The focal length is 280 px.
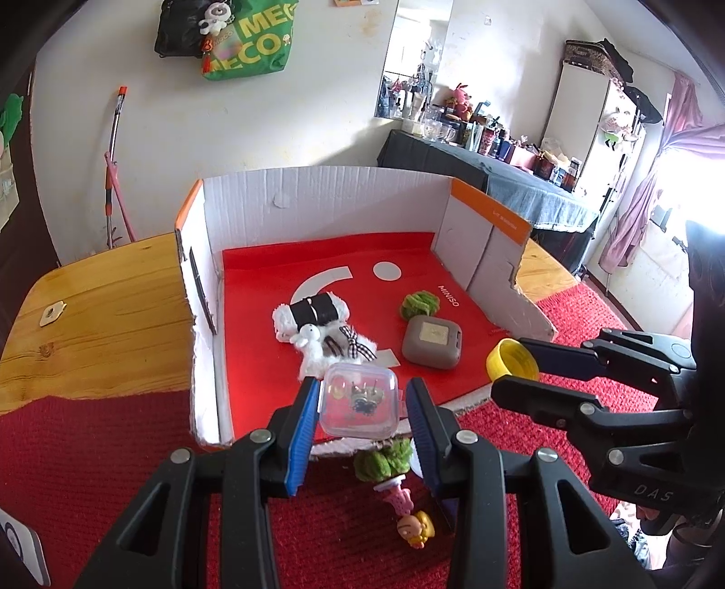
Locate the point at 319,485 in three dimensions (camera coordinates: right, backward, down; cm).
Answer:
(-2.8, -15.0, 10.7)

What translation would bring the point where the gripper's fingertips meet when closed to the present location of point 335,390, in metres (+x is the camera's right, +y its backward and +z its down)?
(-0.012, 0.014, -0.002)

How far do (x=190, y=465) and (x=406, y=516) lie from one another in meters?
0.13

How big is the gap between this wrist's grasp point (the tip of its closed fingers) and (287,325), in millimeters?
103

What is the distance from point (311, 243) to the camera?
291 millimetres

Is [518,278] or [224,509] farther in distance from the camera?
[518,278]

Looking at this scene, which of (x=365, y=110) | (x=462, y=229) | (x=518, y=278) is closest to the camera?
(x=462, y=229)

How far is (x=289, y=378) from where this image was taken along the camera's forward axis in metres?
0.20

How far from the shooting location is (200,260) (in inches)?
7.74

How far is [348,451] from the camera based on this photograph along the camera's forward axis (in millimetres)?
129

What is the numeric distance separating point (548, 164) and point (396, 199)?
1.52 metres

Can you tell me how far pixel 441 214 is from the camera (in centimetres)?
32.5

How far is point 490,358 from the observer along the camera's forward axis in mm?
127

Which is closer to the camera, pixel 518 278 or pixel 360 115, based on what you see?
pixel 518 278

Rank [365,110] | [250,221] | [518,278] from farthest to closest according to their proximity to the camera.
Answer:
[365,110]
[518,278]
[250,221]

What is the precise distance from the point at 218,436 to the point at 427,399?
0.452ft

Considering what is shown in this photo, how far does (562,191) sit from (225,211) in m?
1.55

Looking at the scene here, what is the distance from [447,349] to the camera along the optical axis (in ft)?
0.70

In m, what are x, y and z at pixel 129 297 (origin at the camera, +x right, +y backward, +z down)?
(-0.267, -0.234, -0.020)

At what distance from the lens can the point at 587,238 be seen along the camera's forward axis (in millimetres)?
1269

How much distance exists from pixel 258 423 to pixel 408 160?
1222mm

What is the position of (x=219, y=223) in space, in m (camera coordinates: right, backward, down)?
(-0.140, -0.236, -0.089)

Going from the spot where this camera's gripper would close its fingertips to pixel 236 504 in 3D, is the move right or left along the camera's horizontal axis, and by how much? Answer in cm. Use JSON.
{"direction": "left", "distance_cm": 3.1}

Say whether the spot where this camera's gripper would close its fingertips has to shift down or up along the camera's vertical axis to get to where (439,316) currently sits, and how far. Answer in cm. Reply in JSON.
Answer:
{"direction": "up", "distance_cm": 3.3}

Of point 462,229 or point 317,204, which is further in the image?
point 462,229

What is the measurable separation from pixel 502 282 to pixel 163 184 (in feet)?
4.41

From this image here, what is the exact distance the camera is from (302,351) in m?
0.21
